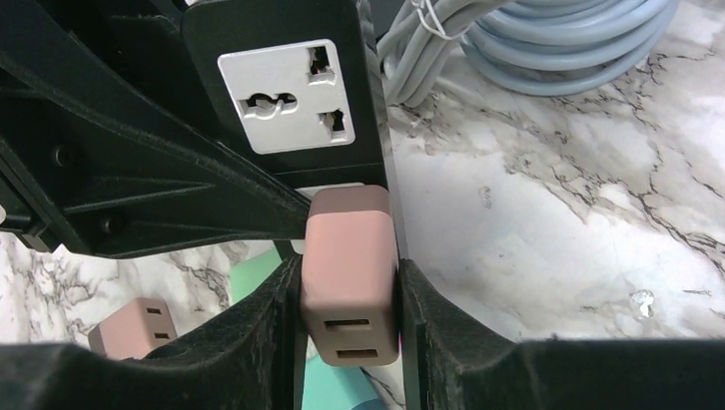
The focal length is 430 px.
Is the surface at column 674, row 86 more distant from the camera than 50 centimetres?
nope
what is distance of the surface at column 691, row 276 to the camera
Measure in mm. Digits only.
184
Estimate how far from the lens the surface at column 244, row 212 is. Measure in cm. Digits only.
14.7
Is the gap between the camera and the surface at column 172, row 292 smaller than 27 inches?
yep
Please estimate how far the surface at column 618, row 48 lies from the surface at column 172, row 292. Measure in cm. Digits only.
29.6
